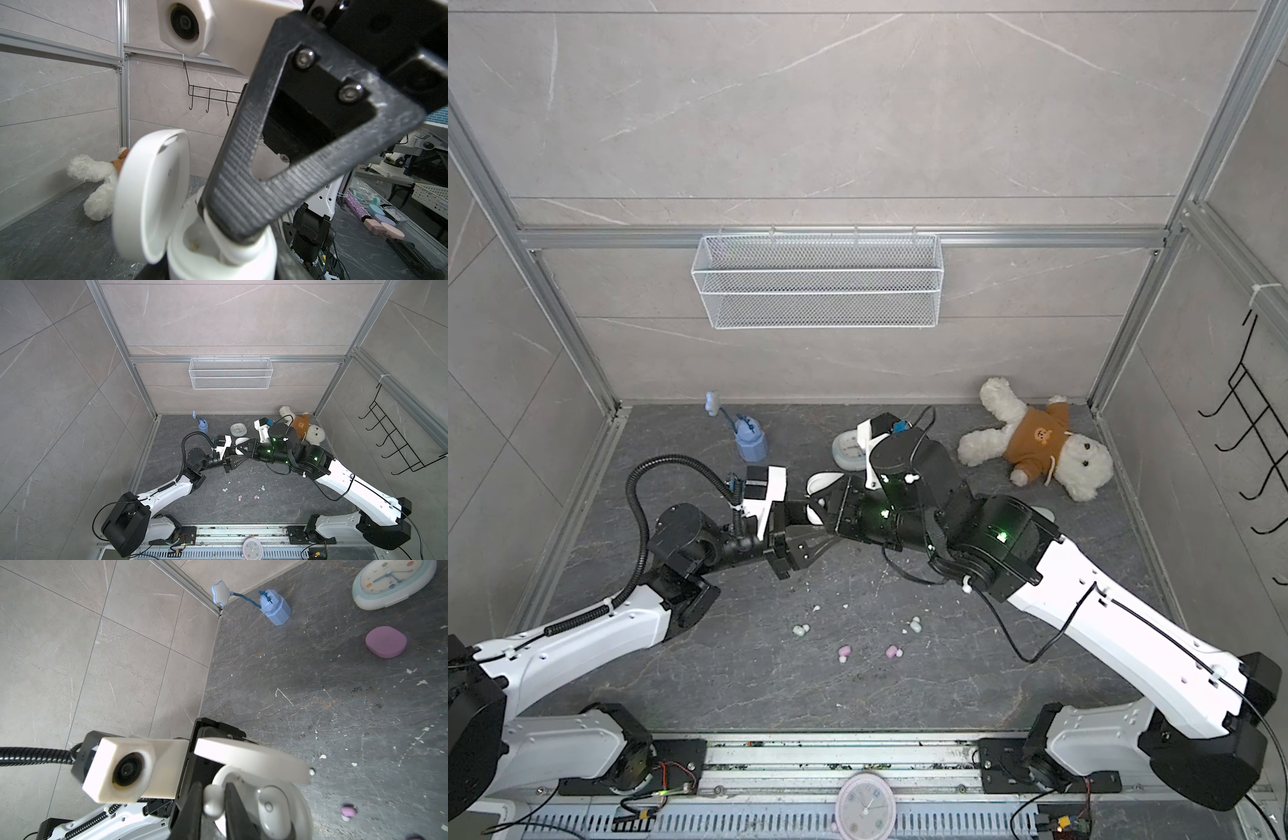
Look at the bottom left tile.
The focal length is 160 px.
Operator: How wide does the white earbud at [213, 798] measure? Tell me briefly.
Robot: 1.0 cm, roughly.
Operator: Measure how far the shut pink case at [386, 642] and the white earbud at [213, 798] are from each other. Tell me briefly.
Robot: My estimate is 40.6 cm.
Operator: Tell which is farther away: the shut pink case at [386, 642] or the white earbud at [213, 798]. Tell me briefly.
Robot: The shut pink case, I'd say.
